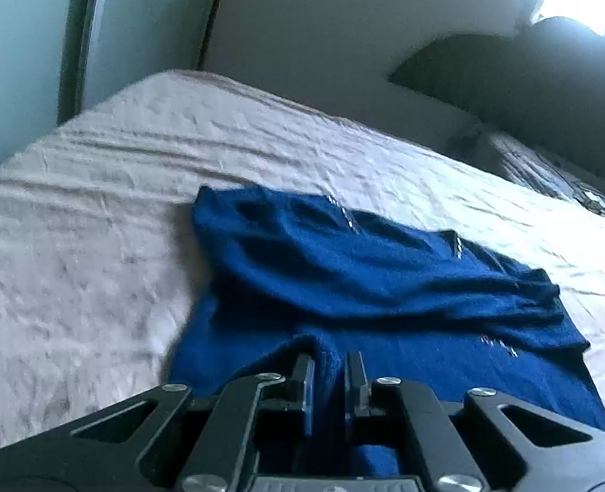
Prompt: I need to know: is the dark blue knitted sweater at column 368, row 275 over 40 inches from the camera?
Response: No

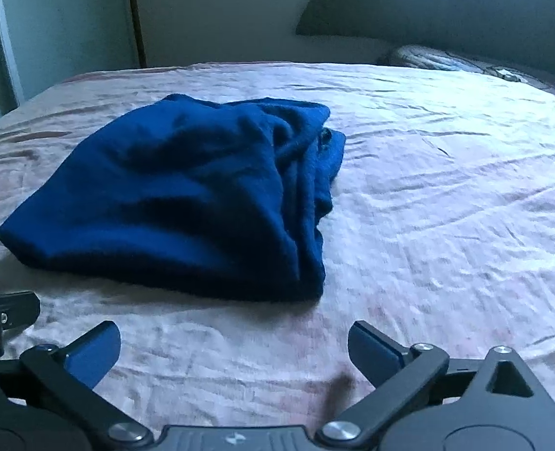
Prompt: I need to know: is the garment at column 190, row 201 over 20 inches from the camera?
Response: No

